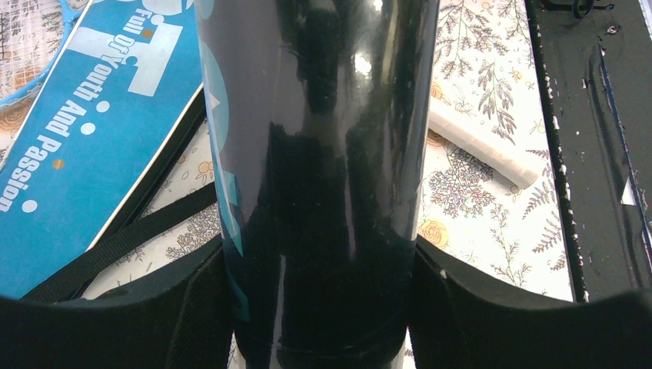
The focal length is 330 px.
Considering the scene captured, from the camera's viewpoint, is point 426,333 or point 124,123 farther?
point 124,123

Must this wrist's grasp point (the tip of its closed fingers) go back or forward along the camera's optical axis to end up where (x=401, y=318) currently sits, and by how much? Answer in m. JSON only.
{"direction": "back", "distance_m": 0.045}

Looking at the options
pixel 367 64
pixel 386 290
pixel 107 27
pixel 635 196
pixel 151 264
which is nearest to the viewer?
pixel 367 64

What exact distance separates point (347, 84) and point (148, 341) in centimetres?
6.5

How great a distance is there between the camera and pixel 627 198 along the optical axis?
0.297m

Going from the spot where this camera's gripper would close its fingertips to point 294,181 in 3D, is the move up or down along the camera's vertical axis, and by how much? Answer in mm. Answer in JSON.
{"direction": "up", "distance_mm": 20}

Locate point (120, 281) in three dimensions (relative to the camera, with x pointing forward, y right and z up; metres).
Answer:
(0.272, -0.172, -0.078)

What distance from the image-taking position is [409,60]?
7.5cm

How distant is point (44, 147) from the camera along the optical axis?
27.7 cm

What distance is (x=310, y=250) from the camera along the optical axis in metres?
0.082

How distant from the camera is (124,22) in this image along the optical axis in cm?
32.6

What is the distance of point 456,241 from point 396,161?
0.230 metres

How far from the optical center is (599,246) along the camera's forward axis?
28.4 centimetres

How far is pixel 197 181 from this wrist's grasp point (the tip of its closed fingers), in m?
0.193

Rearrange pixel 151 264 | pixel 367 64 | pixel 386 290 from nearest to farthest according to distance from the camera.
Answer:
pixel 367 64 → pixel 386 290 → pixel 151 264

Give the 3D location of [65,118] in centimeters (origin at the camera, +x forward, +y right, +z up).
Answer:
(28.8, -23.1, 6.2)

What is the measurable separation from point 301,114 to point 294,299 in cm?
4.8

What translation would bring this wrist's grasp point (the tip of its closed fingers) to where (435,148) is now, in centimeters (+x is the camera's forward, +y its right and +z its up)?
(16.4, 10.4, 5.6)

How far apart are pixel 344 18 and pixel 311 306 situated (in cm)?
6.9

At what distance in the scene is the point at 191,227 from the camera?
287 millimetres

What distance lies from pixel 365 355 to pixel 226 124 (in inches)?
2.97

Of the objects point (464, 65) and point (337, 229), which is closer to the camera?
point (337, 229)

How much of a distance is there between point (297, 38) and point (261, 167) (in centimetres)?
2.9

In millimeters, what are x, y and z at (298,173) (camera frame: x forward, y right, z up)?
(75, -7, 3)

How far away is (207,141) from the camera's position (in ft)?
1.032

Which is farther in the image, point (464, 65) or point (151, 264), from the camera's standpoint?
point (464, 65)

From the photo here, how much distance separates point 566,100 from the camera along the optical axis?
0.331m
